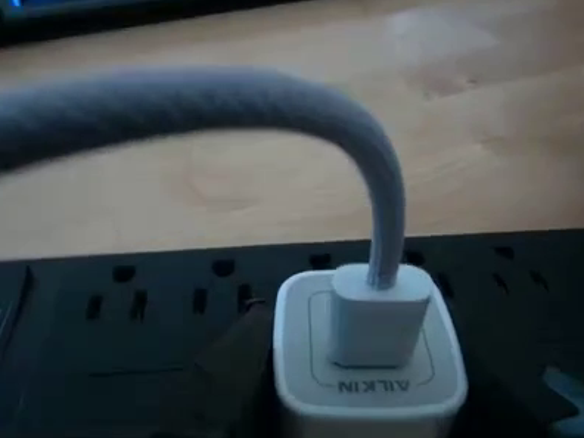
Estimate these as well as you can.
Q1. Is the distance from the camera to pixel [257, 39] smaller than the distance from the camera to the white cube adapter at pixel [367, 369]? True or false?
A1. False.

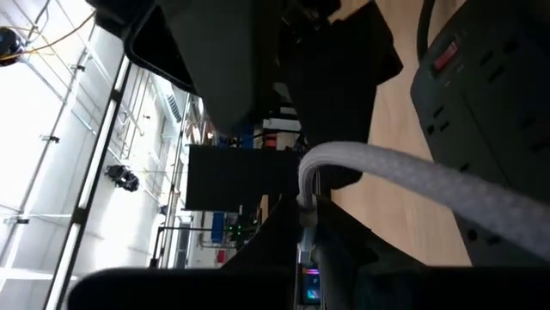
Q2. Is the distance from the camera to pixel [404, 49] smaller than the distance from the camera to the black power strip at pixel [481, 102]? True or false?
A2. False.

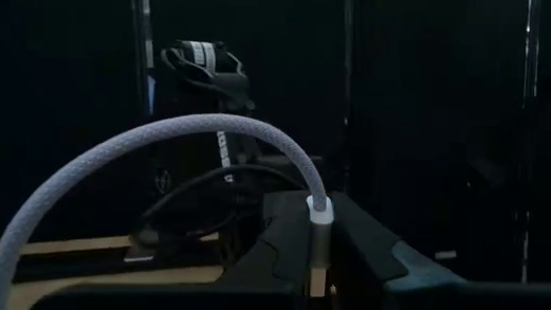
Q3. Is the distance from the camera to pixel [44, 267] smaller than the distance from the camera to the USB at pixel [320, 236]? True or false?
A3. False.

